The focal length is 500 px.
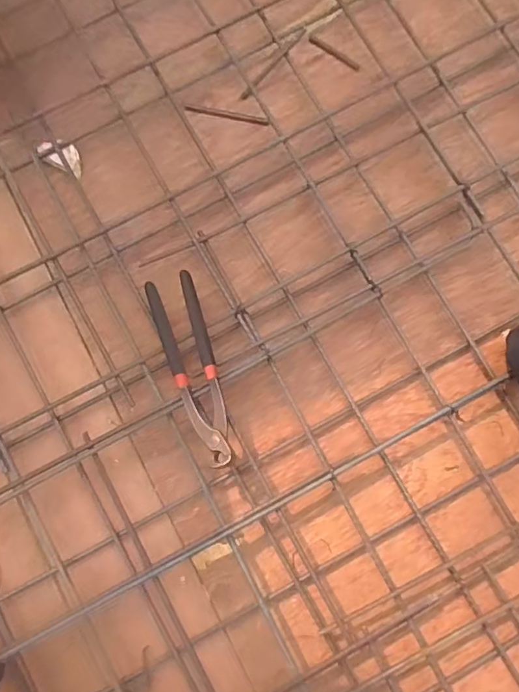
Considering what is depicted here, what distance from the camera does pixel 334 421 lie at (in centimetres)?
56.6

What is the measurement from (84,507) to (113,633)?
0.459ft

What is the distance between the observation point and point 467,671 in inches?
18.91

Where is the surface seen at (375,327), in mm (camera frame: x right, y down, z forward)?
(139, -15, 605)

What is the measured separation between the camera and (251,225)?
641 millimetres

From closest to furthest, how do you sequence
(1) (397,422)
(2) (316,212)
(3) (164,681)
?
(3) (164,681)
(1) (397,422)
(2) (316,212)

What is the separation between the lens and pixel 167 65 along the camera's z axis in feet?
2.313

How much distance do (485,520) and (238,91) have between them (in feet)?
2.038

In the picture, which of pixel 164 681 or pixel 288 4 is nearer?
pixel 164 681

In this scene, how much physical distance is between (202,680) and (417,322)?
1.524 ft

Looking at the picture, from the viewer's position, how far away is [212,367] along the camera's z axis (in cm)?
53.0

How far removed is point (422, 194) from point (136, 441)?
0.455 m

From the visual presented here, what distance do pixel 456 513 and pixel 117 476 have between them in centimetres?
38.8

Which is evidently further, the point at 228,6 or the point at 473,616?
the point at 228,6

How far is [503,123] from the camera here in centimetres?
66.8

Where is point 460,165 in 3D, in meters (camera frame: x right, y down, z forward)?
(0.249, -0.213, 0.656)

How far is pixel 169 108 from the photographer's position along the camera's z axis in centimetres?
69.0

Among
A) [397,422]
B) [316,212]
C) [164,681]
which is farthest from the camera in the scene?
[316,212]

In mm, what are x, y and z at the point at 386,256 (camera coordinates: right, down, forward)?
(154, -100, 624)

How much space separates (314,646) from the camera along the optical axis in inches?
19.57

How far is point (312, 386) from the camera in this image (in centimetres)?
58.2

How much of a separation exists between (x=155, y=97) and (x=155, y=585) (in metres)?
0.588
